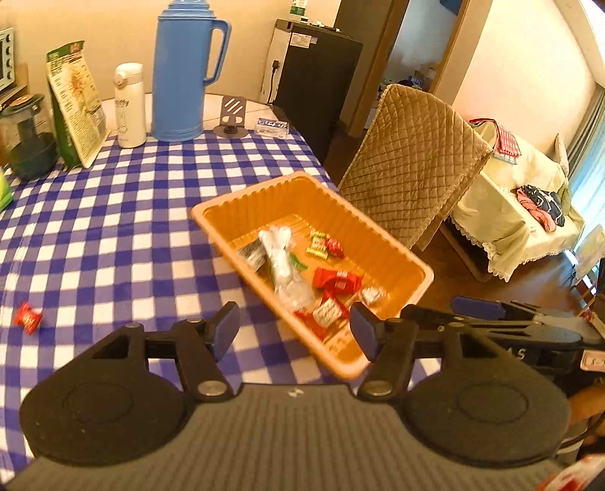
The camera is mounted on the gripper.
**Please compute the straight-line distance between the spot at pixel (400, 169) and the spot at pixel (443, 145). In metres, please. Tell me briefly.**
roughly 0.184 m

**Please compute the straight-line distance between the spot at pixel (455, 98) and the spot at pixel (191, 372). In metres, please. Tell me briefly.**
roughly 2.112 m

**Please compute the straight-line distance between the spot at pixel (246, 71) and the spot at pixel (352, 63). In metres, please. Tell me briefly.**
roughly 0.502 m

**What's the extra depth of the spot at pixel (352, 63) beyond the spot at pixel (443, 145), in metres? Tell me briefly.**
Just about 0.234 m.

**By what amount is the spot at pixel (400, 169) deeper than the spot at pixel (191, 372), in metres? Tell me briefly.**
Estimated 0.812 m.

